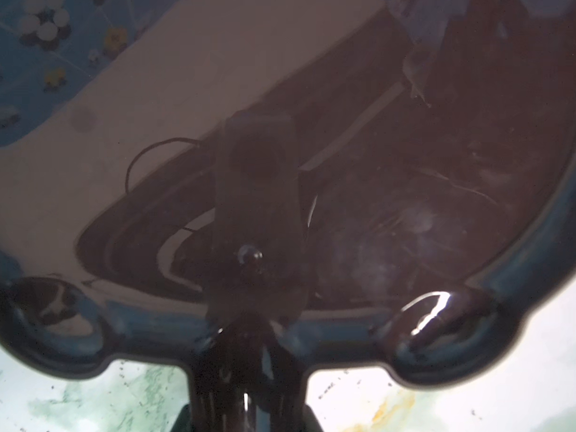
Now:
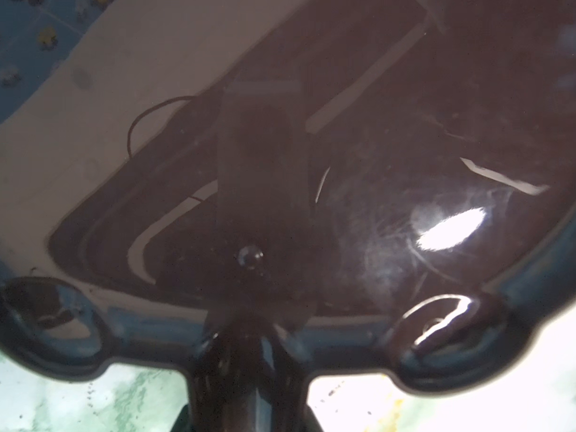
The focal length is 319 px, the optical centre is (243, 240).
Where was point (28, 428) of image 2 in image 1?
[58, 399]
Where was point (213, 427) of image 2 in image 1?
on the gripper
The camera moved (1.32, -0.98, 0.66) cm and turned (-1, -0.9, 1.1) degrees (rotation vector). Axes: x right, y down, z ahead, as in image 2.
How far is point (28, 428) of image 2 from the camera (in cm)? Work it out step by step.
Same point in image 1: (58, 399)
Lens distortion: small, but non-square pixels can throw off triangulation
Depth by eye ≈ 13.1 cm
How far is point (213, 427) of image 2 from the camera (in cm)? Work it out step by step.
Same point in image 1: it moves with the camera, so can't triangulate
Depth by eye ≈ 7.6 cm
